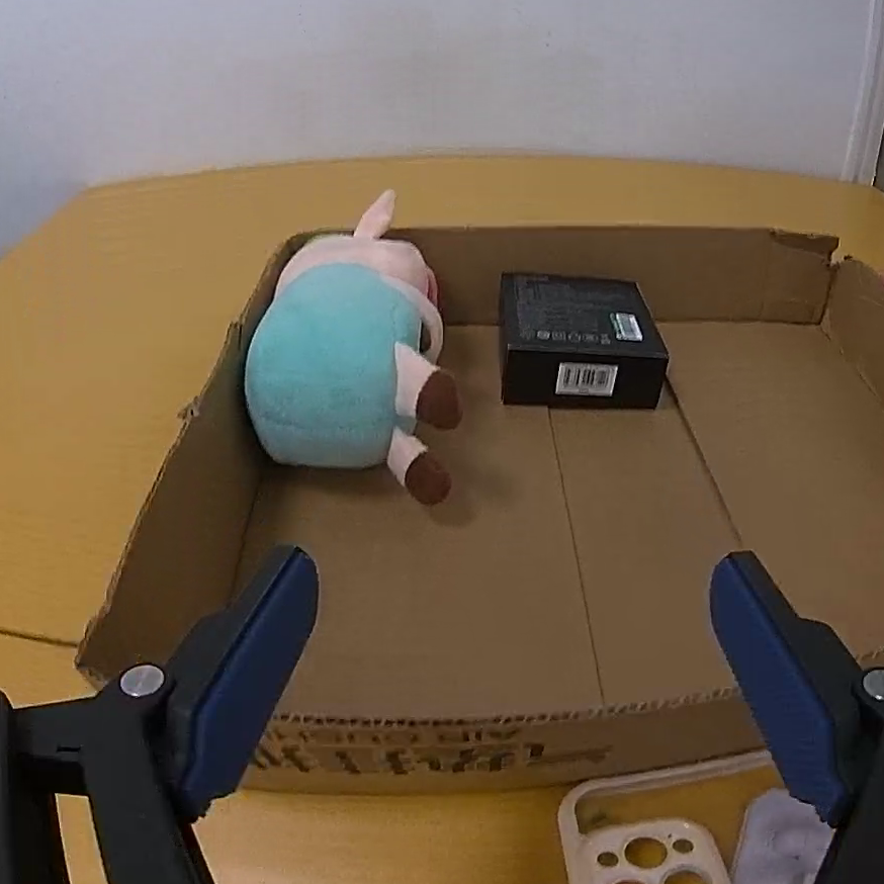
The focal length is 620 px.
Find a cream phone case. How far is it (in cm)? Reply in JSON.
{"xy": [644, 868], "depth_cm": 15.7}
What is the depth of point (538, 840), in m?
0.184
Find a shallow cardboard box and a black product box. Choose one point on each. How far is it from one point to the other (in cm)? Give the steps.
Shallow cardboard box: pixel (710, 736), depth ≈ 18.0 cm
Black product box: pixel (579, 350), depth ≈ 36.3 cm
Difference in the image plane ≈ 14.2 cm
Depth difference = 36.3 - 18.0 = 18.3 cm
Straight-line distance = sqrt(difference in the image plane^2 + depth difference^2) = sqrt(14.2^2 + 18.3^2) = 23.2 cm
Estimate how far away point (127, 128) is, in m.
0.760
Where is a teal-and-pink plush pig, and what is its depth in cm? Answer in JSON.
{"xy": [346, 372], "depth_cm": 27.8}
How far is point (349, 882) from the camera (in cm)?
16.5
